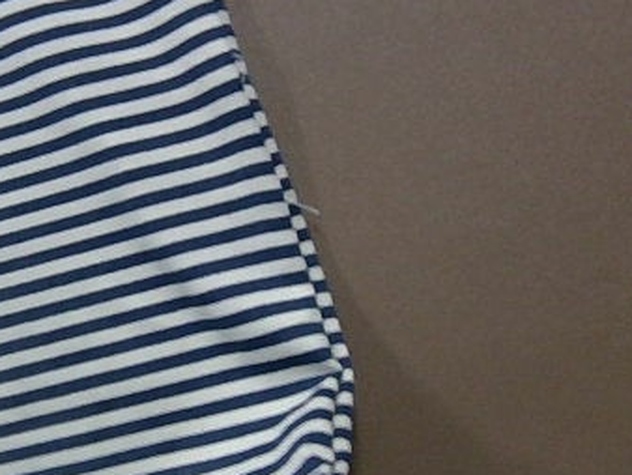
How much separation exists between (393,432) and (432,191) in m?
0.05

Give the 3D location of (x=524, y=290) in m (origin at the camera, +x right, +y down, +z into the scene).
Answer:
(0.045, 0.012, 0.196)

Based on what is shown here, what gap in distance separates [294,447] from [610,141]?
0.313 ft

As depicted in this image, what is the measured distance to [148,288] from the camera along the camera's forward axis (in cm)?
19.7

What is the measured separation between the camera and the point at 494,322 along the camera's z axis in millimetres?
195

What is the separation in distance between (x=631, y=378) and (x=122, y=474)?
0.372ft

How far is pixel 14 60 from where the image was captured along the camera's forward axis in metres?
0.20

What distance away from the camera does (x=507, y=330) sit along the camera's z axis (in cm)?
19.5

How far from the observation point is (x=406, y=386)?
0.20 meters

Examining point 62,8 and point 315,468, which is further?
point 62,8

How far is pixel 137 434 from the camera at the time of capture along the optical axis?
19.3 cm

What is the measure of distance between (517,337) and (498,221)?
2.6 cm

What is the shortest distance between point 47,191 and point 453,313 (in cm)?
9.8

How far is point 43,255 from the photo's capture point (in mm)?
199

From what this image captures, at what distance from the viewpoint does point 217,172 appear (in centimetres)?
19.7

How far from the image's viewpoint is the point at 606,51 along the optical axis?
19.9cm

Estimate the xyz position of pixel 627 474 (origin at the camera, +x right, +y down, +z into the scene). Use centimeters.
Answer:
(6.6, 5.0, 19.2)

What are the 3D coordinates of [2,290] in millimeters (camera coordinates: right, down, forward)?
(-74, 13, 198)

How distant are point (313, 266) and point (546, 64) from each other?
68 millimetres
